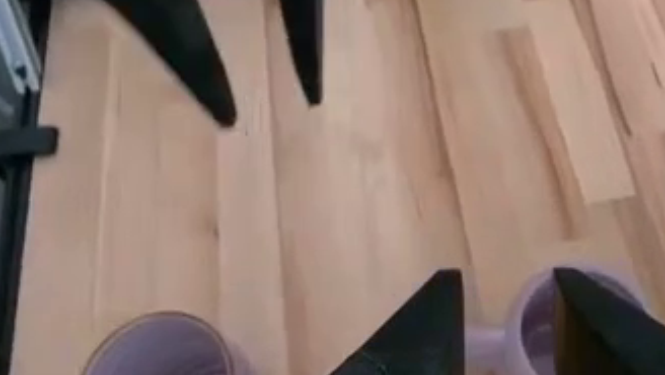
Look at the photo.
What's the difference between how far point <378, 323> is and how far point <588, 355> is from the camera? 38.5 cm
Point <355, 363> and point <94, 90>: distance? 58.3 cm
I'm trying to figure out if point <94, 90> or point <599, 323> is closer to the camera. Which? Point <599, 323>
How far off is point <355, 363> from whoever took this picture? 7.3 cm
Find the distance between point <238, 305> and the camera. 49.4 cm
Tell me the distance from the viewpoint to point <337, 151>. 53.7 cm
